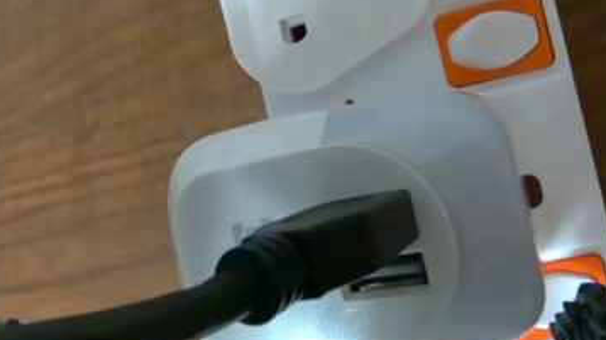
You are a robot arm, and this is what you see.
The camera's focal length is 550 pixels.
lens-to-spot at pixel (319,151) distance: 9.0 centimeters
the spot at pixel (215,210) to the spot at pixel (104,273) straight line: 10.9 centimeters
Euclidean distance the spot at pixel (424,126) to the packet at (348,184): Packet not found
